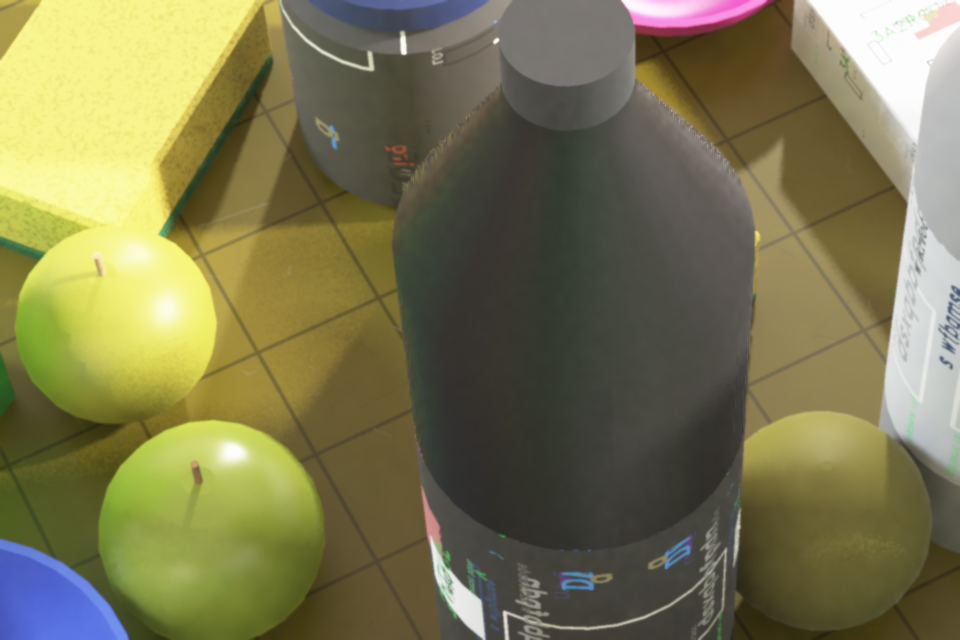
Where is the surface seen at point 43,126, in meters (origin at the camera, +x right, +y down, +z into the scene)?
(-0.147, -0.065, 0.969)

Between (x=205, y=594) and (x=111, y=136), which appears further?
(x=111, y=136)

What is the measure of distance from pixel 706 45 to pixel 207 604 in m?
0.294

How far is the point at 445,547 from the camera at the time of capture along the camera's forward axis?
2.553 feet

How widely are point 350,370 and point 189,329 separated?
0.065 meters

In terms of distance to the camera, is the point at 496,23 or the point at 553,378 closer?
the point at 553,378

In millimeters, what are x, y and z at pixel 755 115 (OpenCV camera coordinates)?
(96, -71, 1005)

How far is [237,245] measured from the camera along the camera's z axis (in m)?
0.985

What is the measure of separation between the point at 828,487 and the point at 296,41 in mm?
233

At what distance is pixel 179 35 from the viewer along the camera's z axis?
0.988 metres

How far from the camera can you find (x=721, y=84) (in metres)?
1.013

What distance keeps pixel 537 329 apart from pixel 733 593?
0.620ft

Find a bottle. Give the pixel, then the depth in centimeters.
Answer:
(577, 347), 66.7 centimeters

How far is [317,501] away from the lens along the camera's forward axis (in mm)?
882

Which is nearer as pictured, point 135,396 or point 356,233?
point 135,396

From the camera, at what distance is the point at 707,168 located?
26.75 inches

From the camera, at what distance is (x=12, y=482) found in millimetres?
937

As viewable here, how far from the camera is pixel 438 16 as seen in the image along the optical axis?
0.905 m
